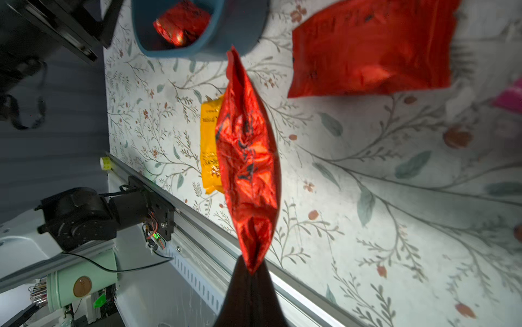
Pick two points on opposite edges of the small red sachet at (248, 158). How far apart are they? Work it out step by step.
True size ≈ 2.7 cm
Opposite edges: (219, 164), (278, 154)
Size in the image = √((278 - 219)² + (164 - 154)²) = 60 px
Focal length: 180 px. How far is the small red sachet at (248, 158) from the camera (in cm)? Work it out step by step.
Depth = focal length · true size / size in the image = 180 · 2.7 / 60 = 8.1 cm
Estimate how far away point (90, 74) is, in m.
0.502
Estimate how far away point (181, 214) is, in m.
0.331
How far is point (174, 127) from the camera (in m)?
0.307
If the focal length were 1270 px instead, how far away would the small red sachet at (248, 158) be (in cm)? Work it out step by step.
Depth = focal length · true size / size in the image = 1270 · 2.7 / 60 = 57.1 cm
